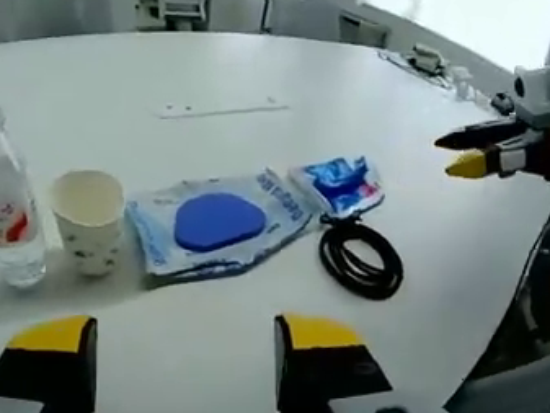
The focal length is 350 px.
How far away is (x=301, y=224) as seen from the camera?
402 mm

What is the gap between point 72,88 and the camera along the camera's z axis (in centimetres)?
55.1

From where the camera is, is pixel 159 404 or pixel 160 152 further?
pixel 160 152

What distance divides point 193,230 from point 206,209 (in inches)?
1.48

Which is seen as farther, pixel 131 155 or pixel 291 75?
pixel 291 75

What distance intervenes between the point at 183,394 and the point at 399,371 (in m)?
0.202

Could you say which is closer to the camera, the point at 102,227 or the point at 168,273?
the point at 102,227

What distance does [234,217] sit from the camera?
383 mm

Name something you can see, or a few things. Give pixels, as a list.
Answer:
- black cable coil (361, 260)
- water bottle (0, 196)

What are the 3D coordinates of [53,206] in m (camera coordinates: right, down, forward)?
(-0.174, 0.003, 0.233)

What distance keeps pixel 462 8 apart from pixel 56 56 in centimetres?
263.2

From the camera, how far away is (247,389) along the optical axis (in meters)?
0.251

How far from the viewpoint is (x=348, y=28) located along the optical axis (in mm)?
2253

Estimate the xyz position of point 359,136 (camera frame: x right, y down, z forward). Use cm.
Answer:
(17.5, -13.5, 67.4)

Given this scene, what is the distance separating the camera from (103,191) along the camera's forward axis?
28.0cm

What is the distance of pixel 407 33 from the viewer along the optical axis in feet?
7.843

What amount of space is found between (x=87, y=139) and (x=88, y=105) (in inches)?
4.70

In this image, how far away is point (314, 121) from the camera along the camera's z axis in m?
0.672
